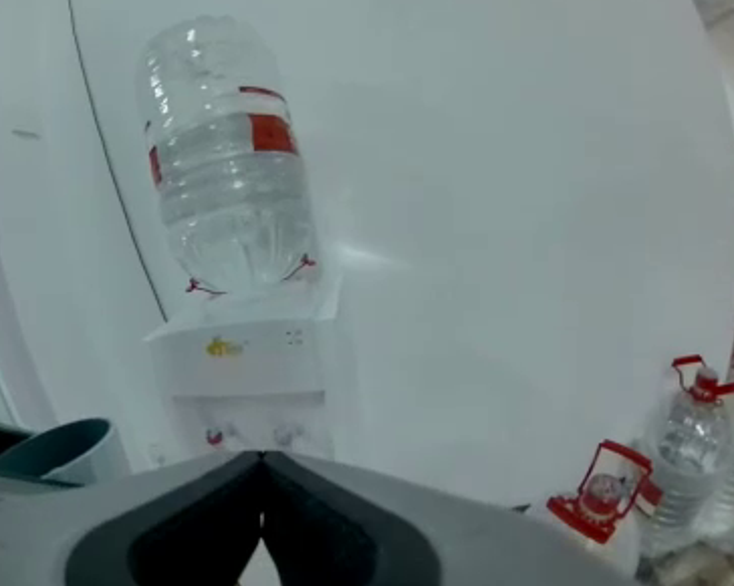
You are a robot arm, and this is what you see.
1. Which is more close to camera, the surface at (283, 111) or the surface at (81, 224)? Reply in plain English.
That's the surface at (283, 111).
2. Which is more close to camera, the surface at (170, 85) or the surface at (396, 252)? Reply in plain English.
That's the surface at (170, 85).
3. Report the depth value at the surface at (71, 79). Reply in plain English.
Maybe 18.1 inches.
